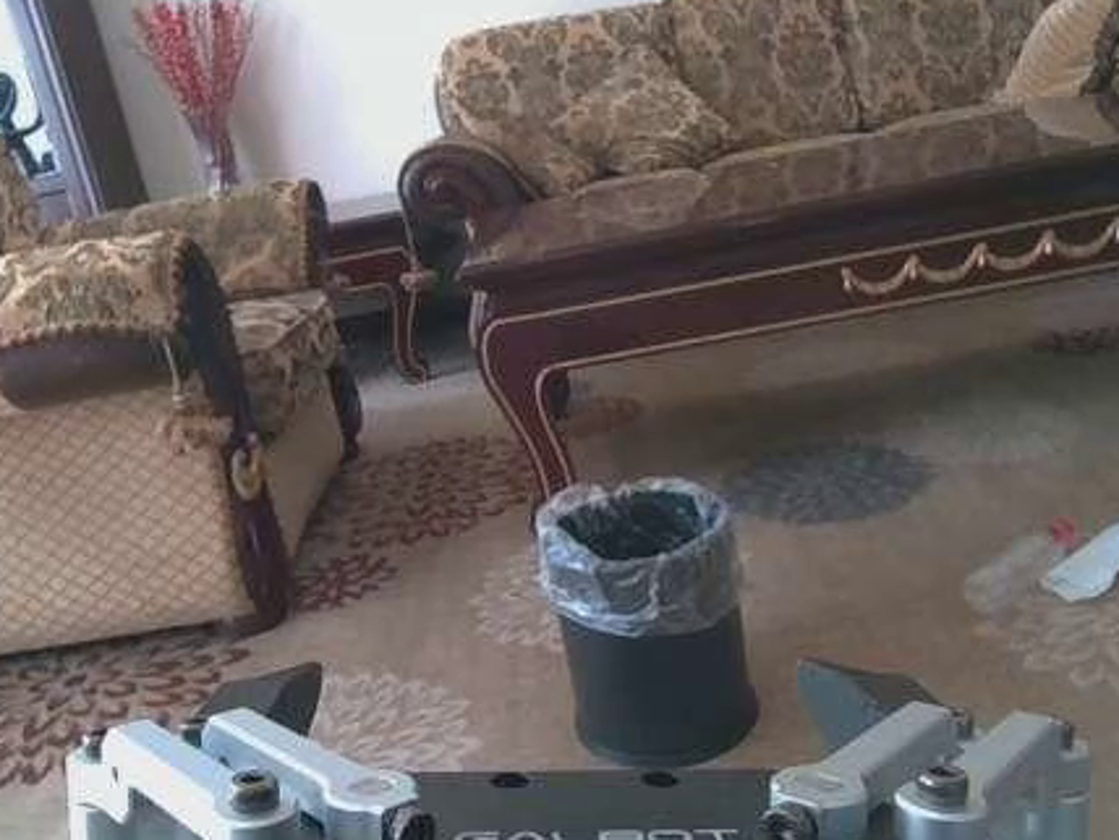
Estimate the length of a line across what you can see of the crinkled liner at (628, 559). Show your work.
Real size ~ 21.7 cm
Edge pixels: (542, 566), (735, 551)
Size in pixels = sqrt((735 - 542)**2 + (566 - 551)**2) = 194 px
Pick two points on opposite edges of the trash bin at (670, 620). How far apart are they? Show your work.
Real size ~ 20.2 cm
Edge pixels: (562, 635), (738, 611)
Size in pixels = sqrt((738 - 562)**2 + (635 - 611)**2) = 178 px
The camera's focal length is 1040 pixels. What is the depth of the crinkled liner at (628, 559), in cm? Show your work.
Distance from the camera = focal length * real size / size in pixels = 1040 * 21.7 / 194 = 116.3 cm
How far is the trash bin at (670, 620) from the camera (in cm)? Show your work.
Distance from the camera = focal length * real size / size in pixels = 1040 * 20.2 / 178 = 118.0 cm
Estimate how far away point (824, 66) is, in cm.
325.5
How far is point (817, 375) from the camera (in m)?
2.456
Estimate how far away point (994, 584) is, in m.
1.429
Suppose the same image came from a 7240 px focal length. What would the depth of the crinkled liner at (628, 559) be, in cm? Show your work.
Distance from the camera = focal length * real size / size in pixels = 7240 * 21.7 / 194 = 809.8 cm
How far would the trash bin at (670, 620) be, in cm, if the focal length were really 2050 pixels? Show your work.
Distance from the camera = focal length * real size / size in pixels = 2050 * 20.2 / 178 = 232.6 cm
